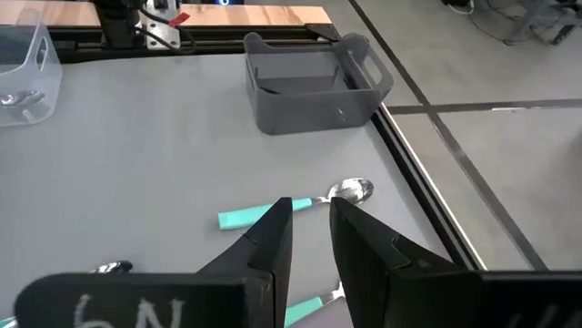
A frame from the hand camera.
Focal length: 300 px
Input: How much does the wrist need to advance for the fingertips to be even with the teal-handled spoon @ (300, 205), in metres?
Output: It's 0.21 m.
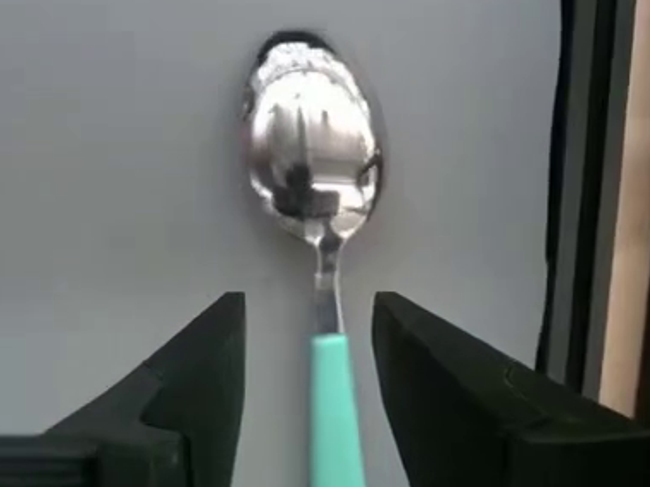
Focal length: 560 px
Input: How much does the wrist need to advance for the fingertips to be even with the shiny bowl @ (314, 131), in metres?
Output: It's 0.06 m.
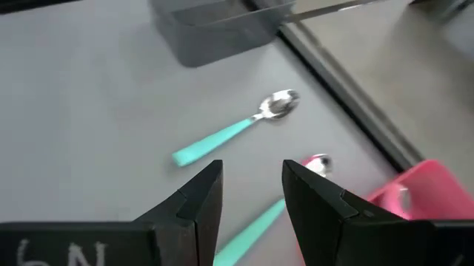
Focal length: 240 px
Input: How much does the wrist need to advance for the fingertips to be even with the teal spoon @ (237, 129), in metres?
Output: It's 0.20 m.
